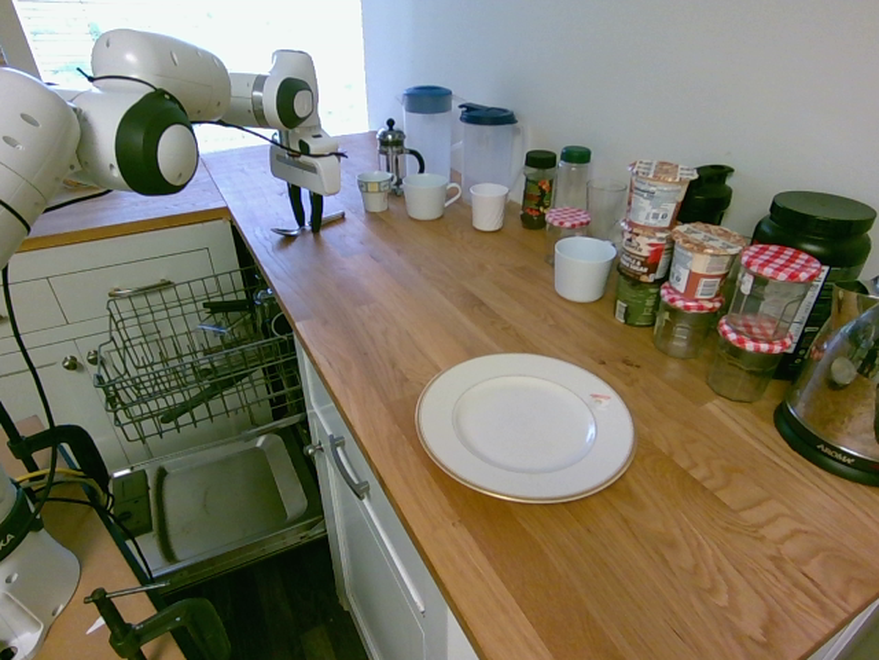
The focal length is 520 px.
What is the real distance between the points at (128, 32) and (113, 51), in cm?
2.9
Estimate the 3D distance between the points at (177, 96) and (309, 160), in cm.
37.5
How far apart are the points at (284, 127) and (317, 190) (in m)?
0.150
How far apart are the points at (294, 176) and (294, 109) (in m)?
0.194
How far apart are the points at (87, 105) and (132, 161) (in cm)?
7.8
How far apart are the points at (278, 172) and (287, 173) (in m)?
0.038
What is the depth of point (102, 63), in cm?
59.9
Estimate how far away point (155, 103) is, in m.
0.574
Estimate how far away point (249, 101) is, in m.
0.904
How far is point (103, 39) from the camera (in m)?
0.597
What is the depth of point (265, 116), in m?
0.912
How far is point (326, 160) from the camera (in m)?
1.018
